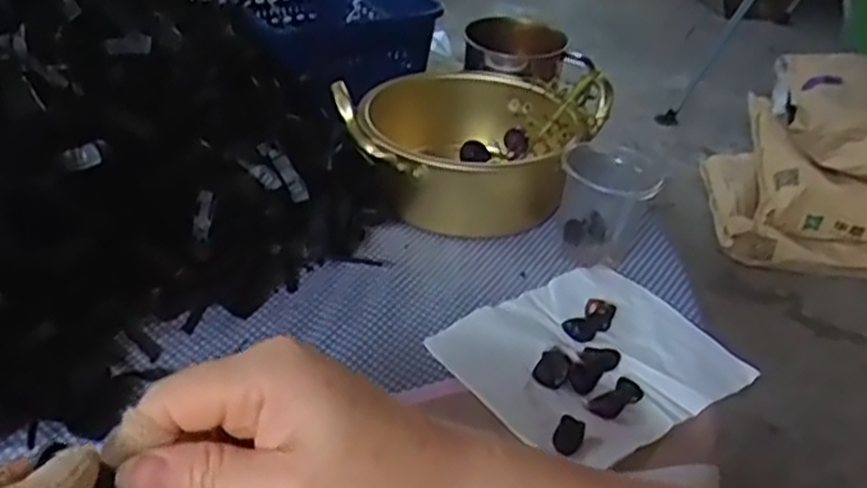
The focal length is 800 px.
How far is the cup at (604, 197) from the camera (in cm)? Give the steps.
Edges: (613, 145), (613, 268)
Physical span ≈ 8.7 cm
Apparent span = 268 − 145 = 123 px
Depth = focal length × physical span ÷ apparent span = 800 × 8.7 ÷ 123 = 56.6 cm
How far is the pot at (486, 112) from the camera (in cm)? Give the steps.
Edges: (337, 110), (612, 106)
Physical span ≈ 21.6 cm
Apparent span = √((612 − 337)² + (110 − 106)²) = 275 px
Depth = focal length × physical span ÷ apparent span = 800 × 21.6 ÷ 275 = 62.8 cm
